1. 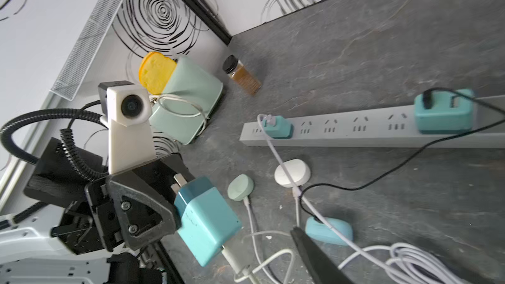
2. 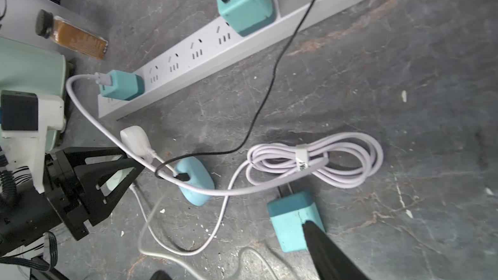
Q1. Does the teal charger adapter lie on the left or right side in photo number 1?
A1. right

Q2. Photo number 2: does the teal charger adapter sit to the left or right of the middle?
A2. left

